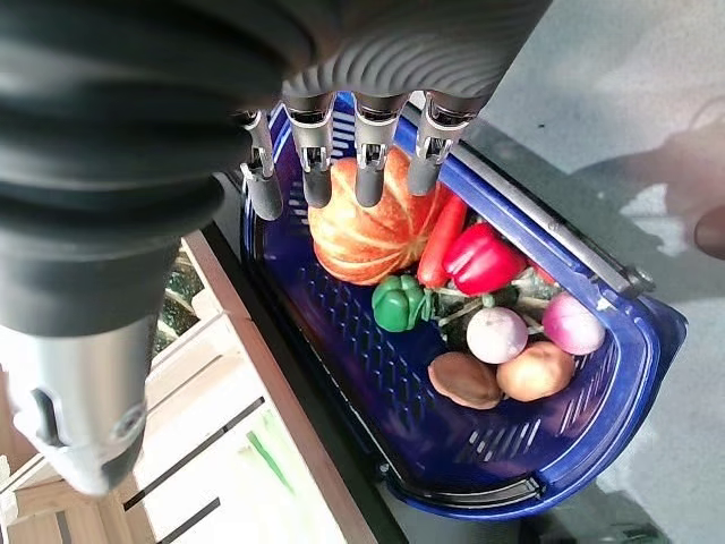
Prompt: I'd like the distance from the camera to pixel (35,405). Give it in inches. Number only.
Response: 2.4

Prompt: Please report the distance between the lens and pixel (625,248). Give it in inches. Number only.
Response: 21.6

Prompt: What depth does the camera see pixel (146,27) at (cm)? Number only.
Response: 4.0

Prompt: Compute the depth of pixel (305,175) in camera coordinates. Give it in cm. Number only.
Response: 16.0

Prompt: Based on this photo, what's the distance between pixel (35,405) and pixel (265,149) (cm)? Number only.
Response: 9.9

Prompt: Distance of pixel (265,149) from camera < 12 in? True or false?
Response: true

